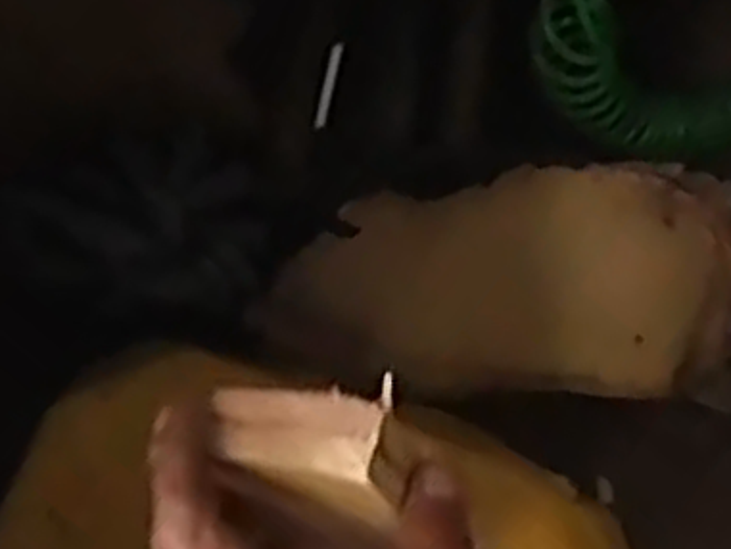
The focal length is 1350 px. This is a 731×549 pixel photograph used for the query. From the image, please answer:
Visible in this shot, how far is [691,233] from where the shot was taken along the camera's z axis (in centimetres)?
100.6

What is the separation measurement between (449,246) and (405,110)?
15.6 centimetres

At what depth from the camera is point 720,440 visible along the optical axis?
1.016 meters

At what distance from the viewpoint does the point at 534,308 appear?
936 millimetres

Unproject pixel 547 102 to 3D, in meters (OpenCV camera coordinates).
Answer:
(0.138, -0.130, 1.012)

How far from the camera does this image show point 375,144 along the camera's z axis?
3.338ft

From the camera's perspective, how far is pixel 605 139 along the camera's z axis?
1.027m

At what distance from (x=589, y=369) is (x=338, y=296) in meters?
0.201

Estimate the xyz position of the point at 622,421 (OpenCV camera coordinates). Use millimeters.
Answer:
(197, 113, 1019)

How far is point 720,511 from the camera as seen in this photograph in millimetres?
1009

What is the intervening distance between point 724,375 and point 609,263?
0.492 ft

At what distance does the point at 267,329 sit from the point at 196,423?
1.593ft

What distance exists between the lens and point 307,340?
35.42 inches

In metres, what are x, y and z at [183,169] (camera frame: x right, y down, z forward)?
(-0.125, -0.072, 0.953)

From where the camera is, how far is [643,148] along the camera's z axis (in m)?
1.040

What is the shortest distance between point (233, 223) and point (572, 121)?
268mm

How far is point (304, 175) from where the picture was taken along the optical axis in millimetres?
971

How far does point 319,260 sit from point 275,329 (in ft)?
0.186
